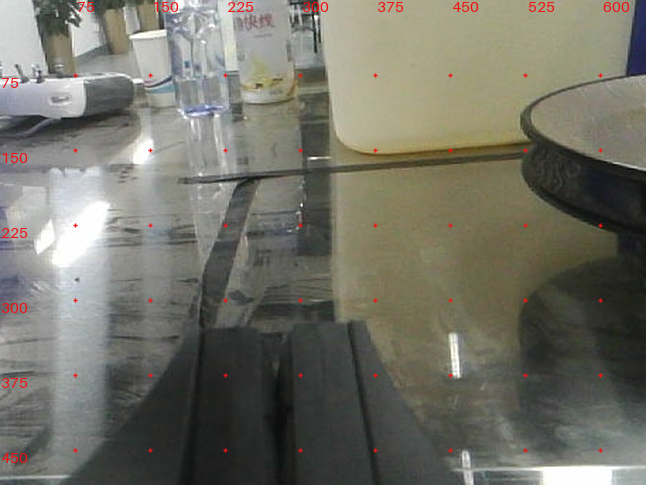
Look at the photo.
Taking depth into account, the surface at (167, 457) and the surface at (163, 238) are 14.4 inches apart.
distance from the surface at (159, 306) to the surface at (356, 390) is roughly 10.7 inches
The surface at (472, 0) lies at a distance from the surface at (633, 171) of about 10.7 inches.
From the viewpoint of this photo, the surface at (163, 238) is 17.1 inches away.
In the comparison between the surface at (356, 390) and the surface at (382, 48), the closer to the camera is the surface at (356, 390).
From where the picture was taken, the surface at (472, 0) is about 19.6 inches away.
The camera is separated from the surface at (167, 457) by 3.2 inches.
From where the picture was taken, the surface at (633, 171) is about 10.5 inches away.
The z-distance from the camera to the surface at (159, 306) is 13.9 inches.
